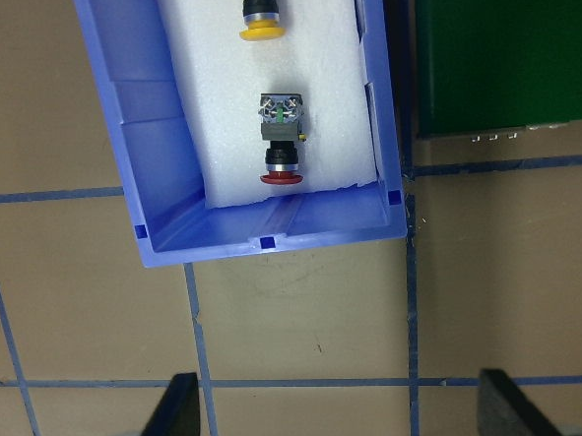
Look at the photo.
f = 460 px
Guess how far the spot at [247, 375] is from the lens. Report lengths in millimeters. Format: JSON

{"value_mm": 535}

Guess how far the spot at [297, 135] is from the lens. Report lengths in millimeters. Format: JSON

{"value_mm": 392}

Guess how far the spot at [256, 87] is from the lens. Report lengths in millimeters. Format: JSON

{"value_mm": 414}

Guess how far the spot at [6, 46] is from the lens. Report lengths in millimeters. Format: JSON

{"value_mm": 467}

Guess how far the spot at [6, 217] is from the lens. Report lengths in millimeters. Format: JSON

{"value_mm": 520}

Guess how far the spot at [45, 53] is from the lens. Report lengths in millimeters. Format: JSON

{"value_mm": 464}

